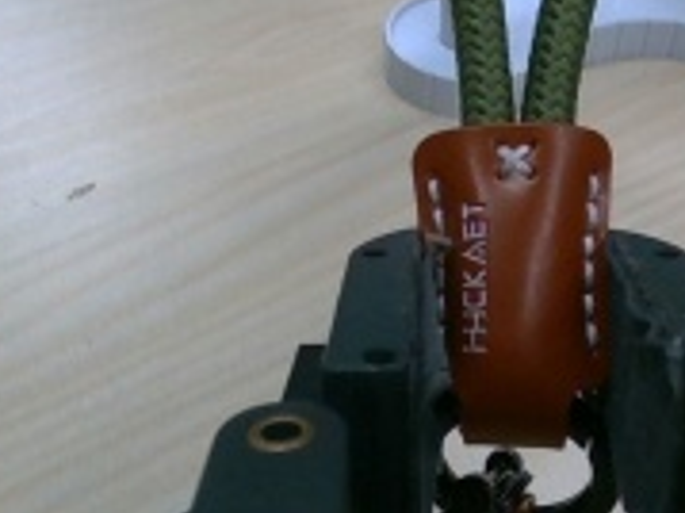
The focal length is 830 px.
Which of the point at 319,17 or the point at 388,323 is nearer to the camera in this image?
the point at 388,323

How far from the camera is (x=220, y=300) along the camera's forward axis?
8.91 inches

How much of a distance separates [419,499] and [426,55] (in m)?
0.212

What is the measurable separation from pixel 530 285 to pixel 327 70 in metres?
0.209

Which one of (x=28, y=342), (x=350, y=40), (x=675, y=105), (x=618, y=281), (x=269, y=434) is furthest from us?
(x=350, y=40)

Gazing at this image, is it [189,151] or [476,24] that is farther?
[189,151]

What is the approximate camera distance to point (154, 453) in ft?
0.646

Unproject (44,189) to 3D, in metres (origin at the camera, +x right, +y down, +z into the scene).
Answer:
(-0.087, -0.020, 0.257)

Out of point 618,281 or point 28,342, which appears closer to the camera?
point 618,281

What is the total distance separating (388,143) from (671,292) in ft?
0.606

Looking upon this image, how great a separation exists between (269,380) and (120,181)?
0.087 metres

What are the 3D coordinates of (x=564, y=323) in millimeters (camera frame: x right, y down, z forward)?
(26, 8, 95)

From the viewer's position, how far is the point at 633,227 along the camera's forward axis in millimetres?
236

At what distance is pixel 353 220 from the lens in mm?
243

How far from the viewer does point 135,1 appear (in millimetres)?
323

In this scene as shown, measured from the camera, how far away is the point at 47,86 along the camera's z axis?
29.0 centimetres

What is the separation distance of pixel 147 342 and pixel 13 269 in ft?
0.154

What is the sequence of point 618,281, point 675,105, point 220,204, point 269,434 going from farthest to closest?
point 675,105
point 220,204
point 618,281
point 269,434

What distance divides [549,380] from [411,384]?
25mm

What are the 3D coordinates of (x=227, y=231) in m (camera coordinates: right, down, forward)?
(-0.032, -0.007, 0.242)

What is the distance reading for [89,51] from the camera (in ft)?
0.993

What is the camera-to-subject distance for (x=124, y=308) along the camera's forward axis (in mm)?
226

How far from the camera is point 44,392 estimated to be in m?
0.209
